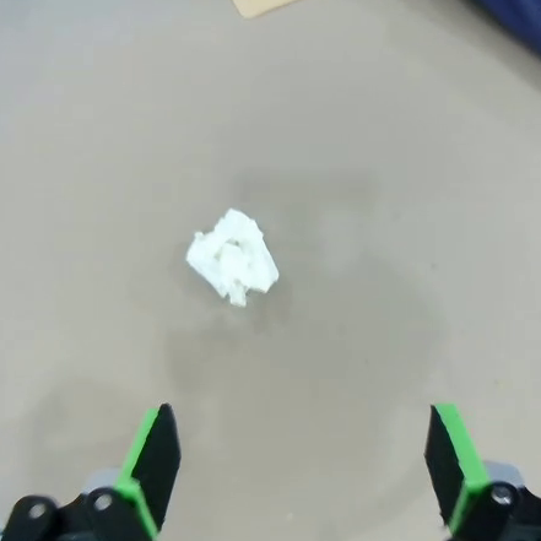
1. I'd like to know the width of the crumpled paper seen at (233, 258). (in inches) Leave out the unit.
1.5
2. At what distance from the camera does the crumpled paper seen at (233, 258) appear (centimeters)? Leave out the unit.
24.5
